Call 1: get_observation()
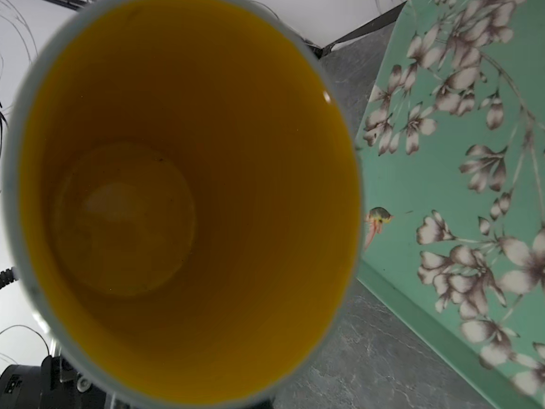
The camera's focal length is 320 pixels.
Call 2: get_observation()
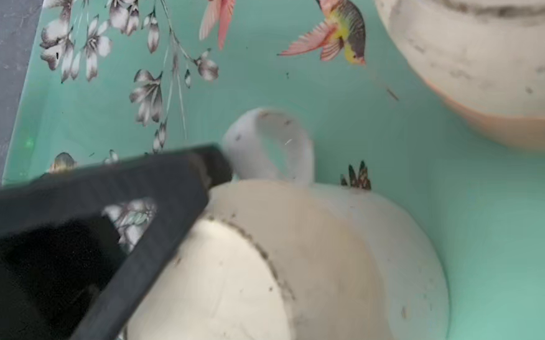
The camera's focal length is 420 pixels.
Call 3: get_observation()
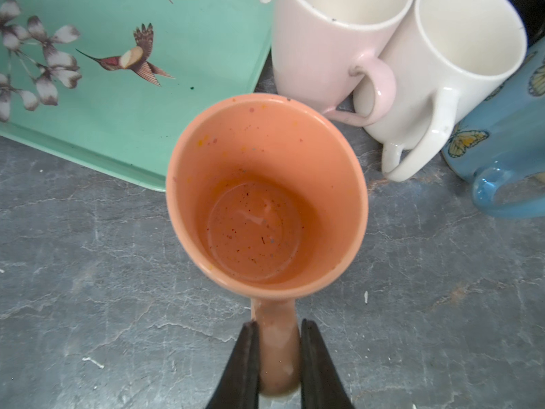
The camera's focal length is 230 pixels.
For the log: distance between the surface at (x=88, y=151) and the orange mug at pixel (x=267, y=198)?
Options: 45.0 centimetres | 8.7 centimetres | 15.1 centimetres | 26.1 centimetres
15.1 centimetres
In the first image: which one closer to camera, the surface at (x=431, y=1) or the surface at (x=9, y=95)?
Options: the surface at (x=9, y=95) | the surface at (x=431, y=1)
the surface at (x=431, y=1)
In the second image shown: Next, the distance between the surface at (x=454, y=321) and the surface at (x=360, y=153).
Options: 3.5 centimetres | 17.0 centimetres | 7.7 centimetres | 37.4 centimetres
7.7 centimetres
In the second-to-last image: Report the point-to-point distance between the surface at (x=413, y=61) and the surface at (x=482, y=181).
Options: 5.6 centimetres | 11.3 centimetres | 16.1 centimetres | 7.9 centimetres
7.9 centimetres
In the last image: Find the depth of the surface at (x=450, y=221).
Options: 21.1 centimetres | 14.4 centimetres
21.1 centimetres
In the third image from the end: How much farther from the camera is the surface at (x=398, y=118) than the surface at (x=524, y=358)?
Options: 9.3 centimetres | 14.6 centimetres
14.6 centimetres
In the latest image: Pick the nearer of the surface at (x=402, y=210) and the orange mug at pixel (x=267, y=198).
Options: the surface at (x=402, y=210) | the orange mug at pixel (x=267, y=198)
the orange mug at pixel (x=267, y=198)
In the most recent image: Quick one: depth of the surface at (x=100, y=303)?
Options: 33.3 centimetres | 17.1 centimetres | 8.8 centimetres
17.1 centimetres
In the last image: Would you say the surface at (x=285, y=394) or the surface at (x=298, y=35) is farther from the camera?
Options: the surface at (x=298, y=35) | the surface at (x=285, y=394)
the surface at (x=298, y=35)
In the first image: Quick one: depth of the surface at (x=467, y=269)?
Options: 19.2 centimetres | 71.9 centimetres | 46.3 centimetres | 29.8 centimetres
29.8 centimetres
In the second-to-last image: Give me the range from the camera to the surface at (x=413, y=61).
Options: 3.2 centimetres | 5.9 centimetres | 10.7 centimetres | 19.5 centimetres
10.7 centimetres
